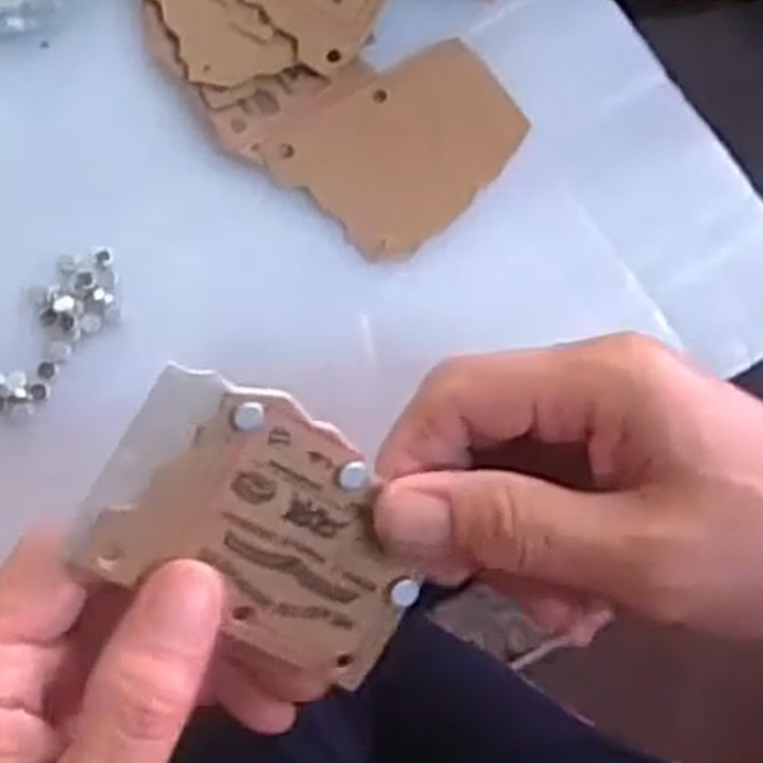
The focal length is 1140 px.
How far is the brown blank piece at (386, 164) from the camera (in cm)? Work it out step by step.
Opposite edges: (480, 58), (323, 215)
Real size ~ 7.3 cm
Apparent size = sqrt((480 - 323)**2 + (215 - 58)**2) = 222 px
Depth = focal length * real size / apparent size = 1140 * 7.3 / 222 = 37.5 cm
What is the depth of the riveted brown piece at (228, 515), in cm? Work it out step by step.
Opposite edges: (115, 448), (406, 611)
Real size ~ 7.9 cm
Apparent size = sqrt((406 - 115)**2 + (611 - 448)**2) = 334 px
Depth = focal length * real size / apparent size = 1140 * 7.9 / 334 = 27.0 cm
